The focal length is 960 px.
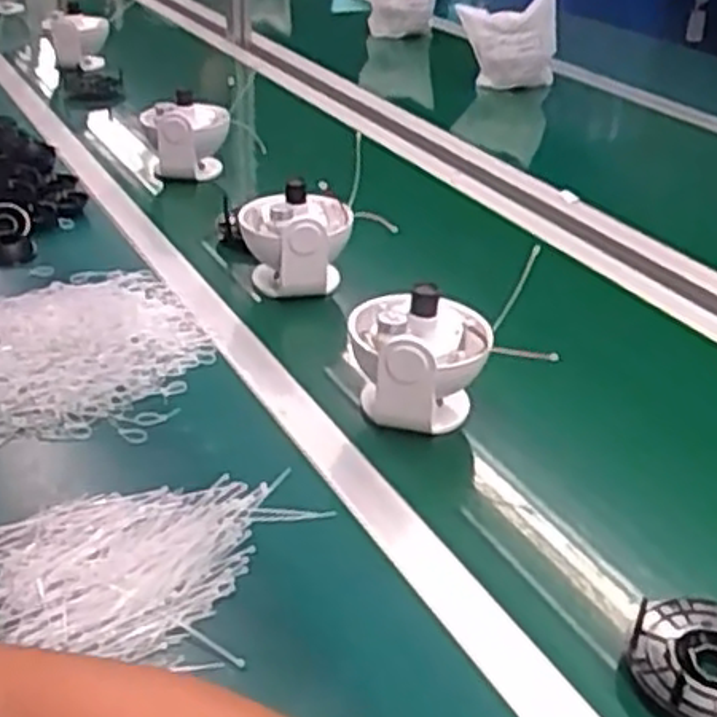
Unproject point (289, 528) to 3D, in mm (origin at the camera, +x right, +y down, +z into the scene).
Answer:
(-51, 122, 691)

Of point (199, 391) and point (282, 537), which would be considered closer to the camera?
point (282, 537)

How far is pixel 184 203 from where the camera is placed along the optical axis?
4.076 ft

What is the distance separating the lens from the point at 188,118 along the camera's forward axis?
1.193 meters

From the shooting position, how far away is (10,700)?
1.229ft

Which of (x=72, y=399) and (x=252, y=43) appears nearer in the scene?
(x=72, y=399)

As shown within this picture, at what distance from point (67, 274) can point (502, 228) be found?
1.744 ft

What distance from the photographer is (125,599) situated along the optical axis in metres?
0.612

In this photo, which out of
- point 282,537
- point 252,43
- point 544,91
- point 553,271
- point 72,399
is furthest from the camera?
point 252,43

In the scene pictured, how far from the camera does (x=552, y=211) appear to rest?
3.949 ft

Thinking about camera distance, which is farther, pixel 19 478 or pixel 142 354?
pixel 142 354

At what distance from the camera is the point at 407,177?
1.241 meters

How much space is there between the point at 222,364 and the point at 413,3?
4.072 feet

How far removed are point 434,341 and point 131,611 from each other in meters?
0.311

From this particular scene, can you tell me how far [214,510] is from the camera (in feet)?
2.258

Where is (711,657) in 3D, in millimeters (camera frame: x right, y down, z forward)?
(210, 178, 584)

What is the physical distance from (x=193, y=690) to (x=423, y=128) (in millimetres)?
1180

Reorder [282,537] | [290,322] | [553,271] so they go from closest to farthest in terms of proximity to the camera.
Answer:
[282,537] → [290,322] → [553,271]

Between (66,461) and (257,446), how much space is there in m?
0.150

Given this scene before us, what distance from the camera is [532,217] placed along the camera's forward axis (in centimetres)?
120.9

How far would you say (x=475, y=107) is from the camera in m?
1.680

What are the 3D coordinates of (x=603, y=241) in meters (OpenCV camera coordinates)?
(0.287, -0.139, 1.140)

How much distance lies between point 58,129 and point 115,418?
2.677 ft
